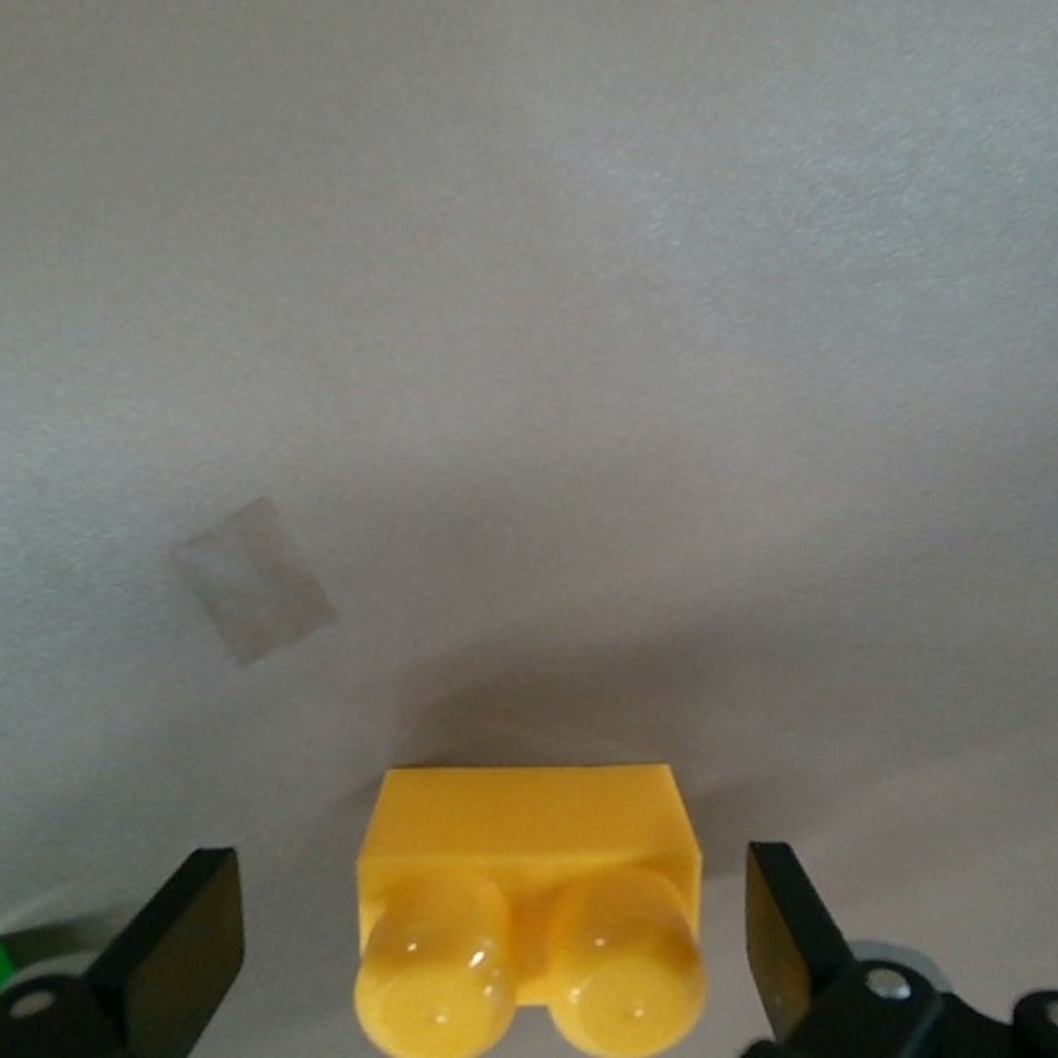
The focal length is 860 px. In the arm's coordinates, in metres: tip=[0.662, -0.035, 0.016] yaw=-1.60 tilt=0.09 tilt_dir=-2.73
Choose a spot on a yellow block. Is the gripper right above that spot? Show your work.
Yellow block: pixel (512, 882)
Going straight down, the gripper lands at: (497, 861)
Error right in the picture ≈ 0.003 m
Error up in the picture ≈ 0.001 m
Picture right, in the arm's axes = (cos(yaw), sin(yaw)) = (cos(-1.60), sin(-1.60)) = (-0.029, -1.000)
Picture up, in the arm's axes = (-sin(yaw), cos(yaw)) = (1.000, -0.029)
Move = error right × picture right + error up × picture up = 0.003 × (-0.029, -1.000) + 0.001 × (1.000, -0.029) = (0.001, -0.003) m
New position = tip + move = (0.662, -0.035) + (0.001, -0.003) = (0.663, -0.038) m
Length of the move = √(0.001² + (-0.003)²) = 0.003 m
Lined up (within 0.02 m)? 0.003 < 0.02, so yes
